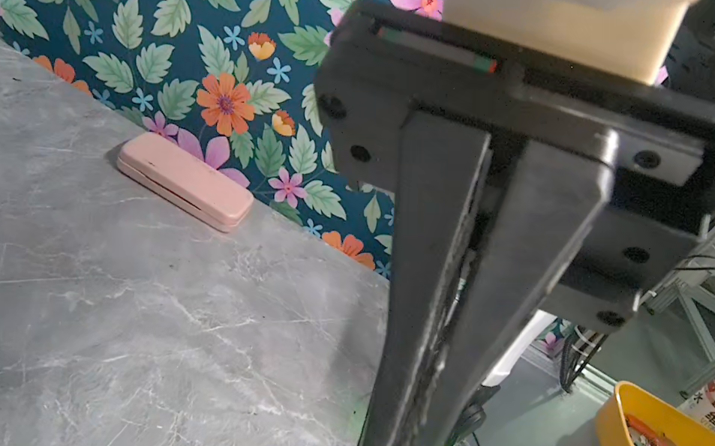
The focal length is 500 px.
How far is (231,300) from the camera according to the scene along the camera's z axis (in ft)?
1.923

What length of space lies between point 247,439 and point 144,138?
40.1 centimetres

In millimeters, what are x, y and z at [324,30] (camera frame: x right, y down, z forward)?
(-42, -238, 696)

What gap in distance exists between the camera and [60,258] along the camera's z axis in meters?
0.529

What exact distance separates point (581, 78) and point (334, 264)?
618 millimetres

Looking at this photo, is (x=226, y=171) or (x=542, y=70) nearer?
(x=542, y=70)

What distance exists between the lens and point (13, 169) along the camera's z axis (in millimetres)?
586

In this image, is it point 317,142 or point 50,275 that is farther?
point 317,142

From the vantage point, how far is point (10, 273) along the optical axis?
49.1 cm

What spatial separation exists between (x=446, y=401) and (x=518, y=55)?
77 millimetres

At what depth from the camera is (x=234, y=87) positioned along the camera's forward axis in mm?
763

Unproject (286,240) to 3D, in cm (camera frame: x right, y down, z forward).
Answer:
(-9.6, 2.6, 71.2)

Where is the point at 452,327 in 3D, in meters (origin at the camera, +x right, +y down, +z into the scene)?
(0.020, 0.021, 0.102)

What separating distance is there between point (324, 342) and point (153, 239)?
8.94 inches

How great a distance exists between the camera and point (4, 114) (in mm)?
645

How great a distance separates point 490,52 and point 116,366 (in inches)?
17.92

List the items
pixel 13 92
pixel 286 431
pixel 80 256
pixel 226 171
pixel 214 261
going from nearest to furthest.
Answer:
pixel 286 431 → pixel 80 256 → pixel 214 261 → pixel 13 92 → pixel 226 171

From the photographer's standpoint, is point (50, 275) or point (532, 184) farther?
point (50, 275)

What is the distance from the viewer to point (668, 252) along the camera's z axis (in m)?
0.126

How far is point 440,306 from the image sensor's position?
0.105m

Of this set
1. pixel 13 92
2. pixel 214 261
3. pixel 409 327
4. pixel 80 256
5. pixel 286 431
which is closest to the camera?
pixel 409 327

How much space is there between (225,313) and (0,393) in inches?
8.21

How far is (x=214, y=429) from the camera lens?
46.3 cm
